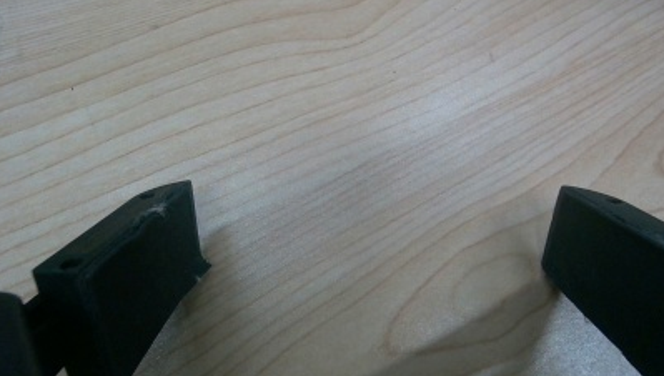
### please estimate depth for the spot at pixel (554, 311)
About 0.091 meters.

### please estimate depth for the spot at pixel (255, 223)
About 0.102 meters.

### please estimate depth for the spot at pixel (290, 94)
About 0.120 meters.

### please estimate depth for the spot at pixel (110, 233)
About 0.063 meters.

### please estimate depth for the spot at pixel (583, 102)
About 0.117 meters.

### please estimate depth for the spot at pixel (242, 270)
About 0.096 meters.

